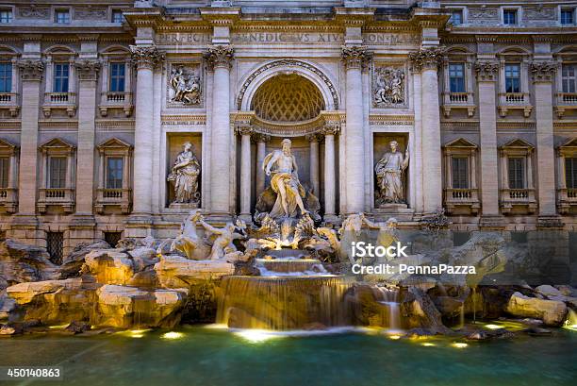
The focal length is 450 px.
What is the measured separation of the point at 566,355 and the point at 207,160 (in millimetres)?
15193

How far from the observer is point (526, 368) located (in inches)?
396

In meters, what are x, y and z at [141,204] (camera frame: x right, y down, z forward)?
(-6.47, 0.50, 19.98)

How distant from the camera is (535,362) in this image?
1047 centimetres

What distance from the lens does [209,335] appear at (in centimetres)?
1277

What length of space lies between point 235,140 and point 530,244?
1439 cm

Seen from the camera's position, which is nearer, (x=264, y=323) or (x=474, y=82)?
(x=264, y=323)

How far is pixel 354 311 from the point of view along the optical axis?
45.3ft

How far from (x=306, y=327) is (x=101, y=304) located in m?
6.16

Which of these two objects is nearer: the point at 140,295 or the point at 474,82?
the point at 140,295

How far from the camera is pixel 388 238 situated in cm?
1664

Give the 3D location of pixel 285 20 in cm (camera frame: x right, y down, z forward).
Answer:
(-15, -784, 2058)

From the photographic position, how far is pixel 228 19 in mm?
20391

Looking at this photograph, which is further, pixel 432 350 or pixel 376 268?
pixel 376 268

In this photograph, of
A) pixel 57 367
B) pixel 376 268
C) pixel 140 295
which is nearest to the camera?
pixel 57 367

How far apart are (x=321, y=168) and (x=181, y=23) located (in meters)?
9.35

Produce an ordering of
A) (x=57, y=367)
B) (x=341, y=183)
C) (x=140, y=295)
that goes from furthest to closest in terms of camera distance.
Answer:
(x=341, y=183)
(x=140, y=295)
(x=57, y=367)

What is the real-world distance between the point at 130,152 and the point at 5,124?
633 centimetres

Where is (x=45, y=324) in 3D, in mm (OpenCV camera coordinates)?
(-7637, 4123, 14250)

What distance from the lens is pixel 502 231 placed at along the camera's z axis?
20938 millimetres

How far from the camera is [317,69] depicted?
20.9 m

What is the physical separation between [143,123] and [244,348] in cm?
1250

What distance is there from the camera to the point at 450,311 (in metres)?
14.0
